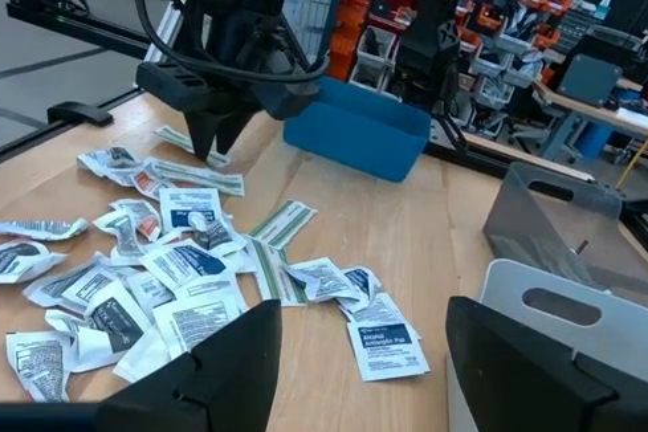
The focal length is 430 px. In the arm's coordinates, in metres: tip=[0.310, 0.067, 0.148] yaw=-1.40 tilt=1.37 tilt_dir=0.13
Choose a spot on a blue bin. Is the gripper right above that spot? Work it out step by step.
Blue bin: pixel (367, 131)
Where the gripper would land: below the picture
Offset right in the picture ≈ 0.062 m
Offset up in the picture ≈ 0.431 m
Picture right, in the arm's axes = (cos(yaw), sin(yaw)) = (cos(-1.40), sin(-1.40)) = (0.170, -0.985)
Picture up, in the arm's axes = (-sin(yaw), cos(yaw)) = (0.985, 0.170)
Move = offset right × picture right + offset up × picture up = 0.062 × (0.170, -0.985) + 0.431 × (0.985, 0.170) = (0.435, 0.012) m
Goal = tip + move = (0.310, 0.067) + (0.435, 0.012) = (0.745, 0.079) m
Length of the move = √(0.435² + 0.012²) = 0.435 m
Lined up (within 0.02 m)? 0.435 ≥ 0.02, so no
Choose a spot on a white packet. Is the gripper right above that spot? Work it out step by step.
White packet: pixel (37, 350)
Where the gripper would land: below the picture
Offset right in the picture ≈ -0.142 m
Offset up in the picture ≈ 0.085 m
Picture right, in the arm's axes = (cos(yaw), sin(yaw)) = (cos(-1.40), sin(-1.40)) = (0.170, -0.985)
Picture up, in the arm's axes = (-sin(yaw), cos(yaw)) = (0.985, 0.170)
Move = offset right × picture right + offset up × picture up = -0.142 × (0.170, -0.985) + 0.085 × (0.985, 0.170) = (0.060, 0.154) m
Goal = tip + move = (0.310, 0.067) + (0.060, 0.154) = (0.370, 0.221) m
Length of the move = √(0.060² + 0.154²) = 0.165 m
Lined up (within 0.02 m)? 0.165 ≥ 0.02, so no
